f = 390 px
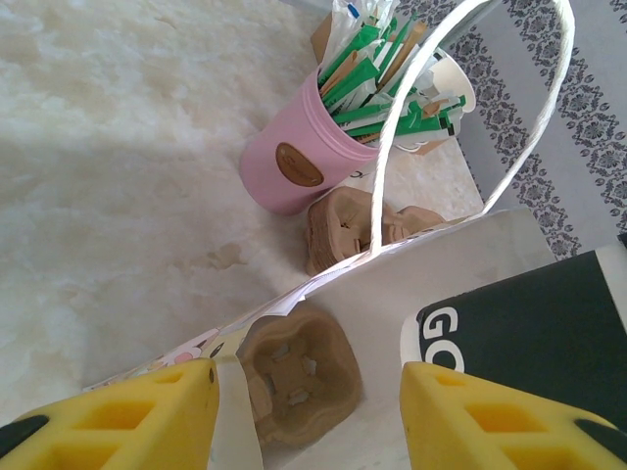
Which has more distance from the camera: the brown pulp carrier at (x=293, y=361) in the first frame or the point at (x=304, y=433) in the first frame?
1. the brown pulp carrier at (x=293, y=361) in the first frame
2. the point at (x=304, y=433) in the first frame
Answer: 1
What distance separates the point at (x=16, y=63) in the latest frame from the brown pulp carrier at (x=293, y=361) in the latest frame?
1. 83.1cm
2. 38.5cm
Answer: 2
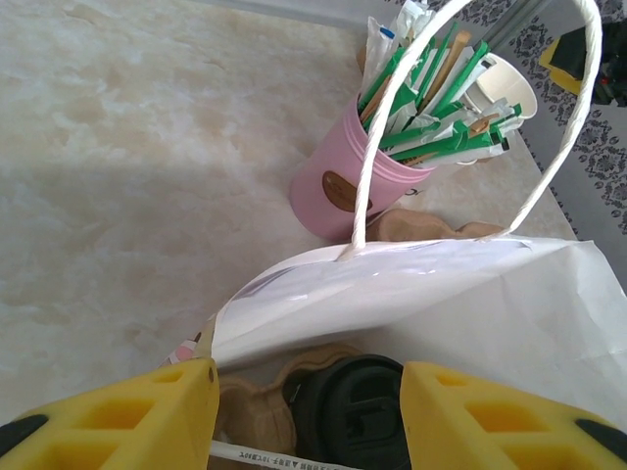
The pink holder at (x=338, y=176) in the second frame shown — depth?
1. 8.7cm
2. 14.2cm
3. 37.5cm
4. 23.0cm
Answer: 3
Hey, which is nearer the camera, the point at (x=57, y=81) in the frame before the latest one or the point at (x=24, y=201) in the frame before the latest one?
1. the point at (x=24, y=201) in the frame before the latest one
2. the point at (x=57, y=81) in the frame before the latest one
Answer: 1
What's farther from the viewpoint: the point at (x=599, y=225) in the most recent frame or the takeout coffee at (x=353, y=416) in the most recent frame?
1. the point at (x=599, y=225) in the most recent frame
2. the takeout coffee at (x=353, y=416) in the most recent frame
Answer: 1
